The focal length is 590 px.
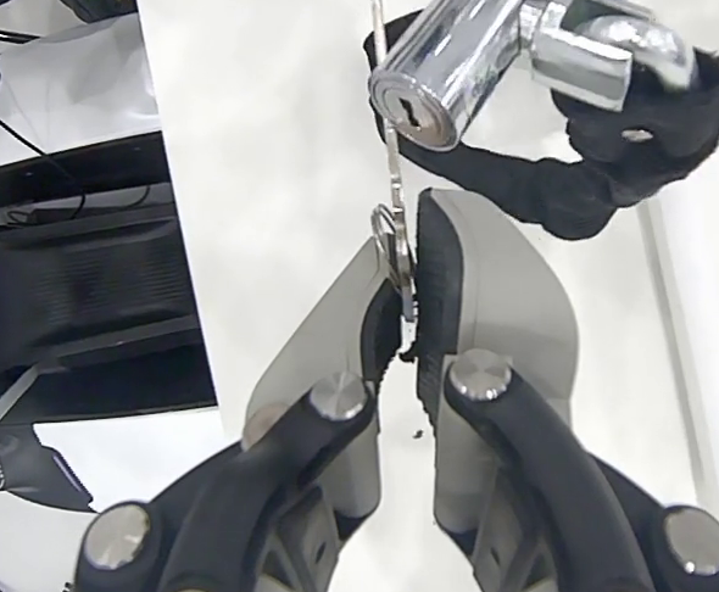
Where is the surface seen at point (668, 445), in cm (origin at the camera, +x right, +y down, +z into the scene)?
(16.1, 8.1, 29.9)

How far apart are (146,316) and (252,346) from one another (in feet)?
1.470

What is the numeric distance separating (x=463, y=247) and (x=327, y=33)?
265 millimetres

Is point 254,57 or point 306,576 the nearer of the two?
point 306,576

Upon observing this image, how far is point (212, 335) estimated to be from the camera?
15.03 inches

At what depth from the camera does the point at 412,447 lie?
35.1 centimetres

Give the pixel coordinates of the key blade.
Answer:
(393, 166)

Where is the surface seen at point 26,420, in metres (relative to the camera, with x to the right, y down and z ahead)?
(-0.400, 0.148, 0.752)

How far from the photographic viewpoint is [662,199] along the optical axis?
23.9 cm

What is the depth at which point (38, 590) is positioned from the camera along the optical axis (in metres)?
1.300

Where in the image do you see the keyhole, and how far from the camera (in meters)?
(407, 115), 0.101 meters

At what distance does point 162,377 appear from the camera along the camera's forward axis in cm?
75.9

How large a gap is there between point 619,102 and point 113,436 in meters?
0.741

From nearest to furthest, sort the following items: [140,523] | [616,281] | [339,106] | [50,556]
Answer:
[140,523]
[616,281]
[339,106]
[50,556]

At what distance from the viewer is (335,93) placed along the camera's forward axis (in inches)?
12.64

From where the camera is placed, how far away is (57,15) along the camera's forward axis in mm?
1036

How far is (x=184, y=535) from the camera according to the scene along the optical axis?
72mm

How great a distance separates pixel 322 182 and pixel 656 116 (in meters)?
0.250

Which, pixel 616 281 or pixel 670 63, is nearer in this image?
pixel 670 63

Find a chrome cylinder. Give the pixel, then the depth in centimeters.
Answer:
(453, 63), 9.4 centimeters
